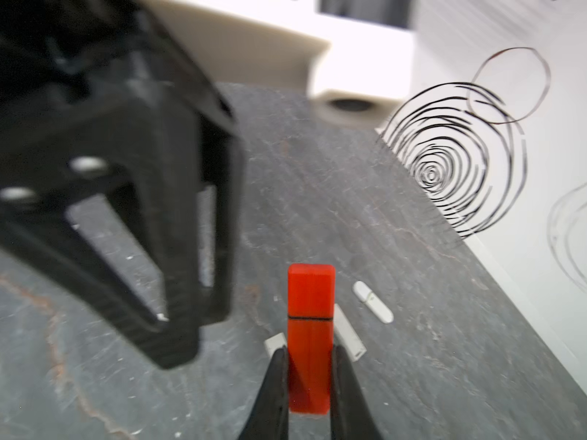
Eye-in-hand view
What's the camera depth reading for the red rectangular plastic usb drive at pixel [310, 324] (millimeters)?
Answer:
86
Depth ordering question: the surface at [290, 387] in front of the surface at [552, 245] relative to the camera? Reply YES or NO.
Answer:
YES
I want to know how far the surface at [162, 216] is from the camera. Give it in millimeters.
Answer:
71
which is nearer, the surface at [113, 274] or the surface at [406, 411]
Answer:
surface at [113, 274]
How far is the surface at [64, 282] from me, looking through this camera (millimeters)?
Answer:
77
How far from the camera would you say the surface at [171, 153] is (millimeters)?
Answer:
66
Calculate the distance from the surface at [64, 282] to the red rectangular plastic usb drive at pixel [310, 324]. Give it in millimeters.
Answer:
76
